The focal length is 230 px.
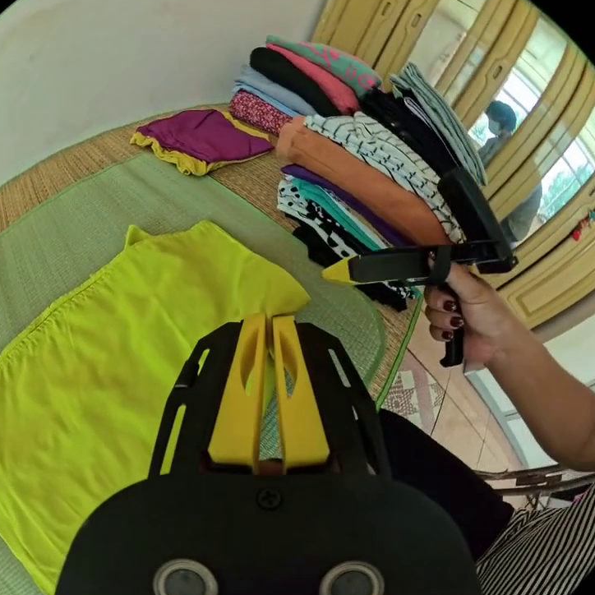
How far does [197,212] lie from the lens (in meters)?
0.48

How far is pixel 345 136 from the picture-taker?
0.41 metres

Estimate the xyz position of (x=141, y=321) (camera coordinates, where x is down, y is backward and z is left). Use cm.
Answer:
(3.2, -30.3, 23.8)

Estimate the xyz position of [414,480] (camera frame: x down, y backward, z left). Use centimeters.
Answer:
(27.5, -26.6, -19.5)

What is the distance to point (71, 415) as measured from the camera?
192 mm

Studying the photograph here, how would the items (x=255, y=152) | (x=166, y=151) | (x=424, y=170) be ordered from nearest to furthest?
(x=424, y=170) → (x=166, y=151) → (x=255, y=152)

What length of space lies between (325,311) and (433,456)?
335 mm

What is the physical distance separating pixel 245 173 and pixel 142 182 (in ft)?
0.95

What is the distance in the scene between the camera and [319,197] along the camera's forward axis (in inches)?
20.48

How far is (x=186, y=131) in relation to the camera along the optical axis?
0.60 metres

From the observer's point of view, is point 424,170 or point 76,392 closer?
point 76,392

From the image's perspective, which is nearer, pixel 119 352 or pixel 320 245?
pixel 119 352

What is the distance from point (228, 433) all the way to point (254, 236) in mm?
475

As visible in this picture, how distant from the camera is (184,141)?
22.33 inches

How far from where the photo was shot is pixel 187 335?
32.0 centimetres

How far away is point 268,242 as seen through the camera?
1.635 ft

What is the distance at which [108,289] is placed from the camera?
0.30m

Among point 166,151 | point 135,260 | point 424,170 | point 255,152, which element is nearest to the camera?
point 135,260

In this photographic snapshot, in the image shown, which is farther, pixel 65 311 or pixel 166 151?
pixel 166 151

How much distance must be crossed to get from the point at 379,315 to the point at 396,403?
0.98 m

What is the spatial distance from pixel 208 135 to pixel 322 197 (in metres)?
0.47

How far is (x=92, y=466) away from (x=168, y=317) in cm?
25.3

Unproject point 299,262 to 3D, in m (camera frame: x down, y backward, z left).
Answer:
(-0.075, -0.499, -0.005)
